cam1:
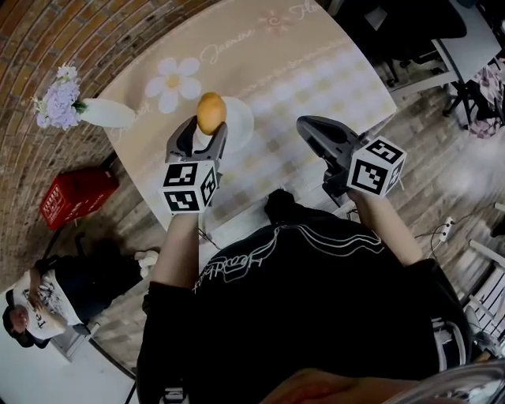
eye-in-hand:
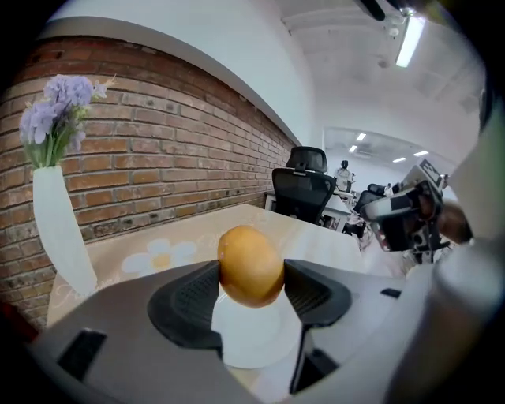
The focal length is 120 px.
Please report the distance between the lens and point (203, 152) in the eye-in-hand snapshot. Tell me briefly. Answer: Depth: 56.6 cm.
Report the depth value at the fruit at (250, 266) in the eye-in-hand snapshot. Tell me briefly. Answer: About 7.8 cm.
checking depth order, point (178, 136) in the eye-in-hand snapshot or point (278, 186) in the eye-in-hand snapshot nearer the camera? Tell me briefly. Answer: Point (178, 136) in the eye-in-hand snapshot.
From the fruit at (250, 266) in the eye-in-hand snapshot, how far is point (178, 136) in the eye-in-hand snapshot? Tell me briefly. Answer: Best guess: 59.2 cm.
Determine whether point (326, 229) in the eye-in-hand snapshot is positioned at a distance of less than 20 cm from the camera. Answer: nope
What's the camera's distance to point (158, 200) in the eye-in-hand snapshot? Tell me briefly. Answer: Somewhere near 43.7 cm.
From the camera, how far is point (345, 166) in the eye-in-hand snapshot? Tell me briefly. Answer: Looks like 270.5 cm.
